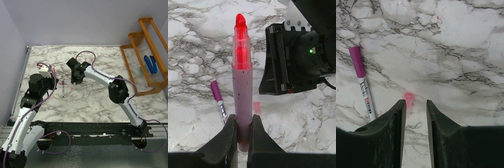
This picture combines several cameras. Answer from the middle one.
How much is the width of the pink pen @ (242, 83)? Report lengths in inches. 0.4
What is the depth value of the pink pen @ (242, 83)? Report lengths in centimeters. 10.1
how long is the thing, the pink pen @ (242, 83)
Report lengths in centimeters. 7.6
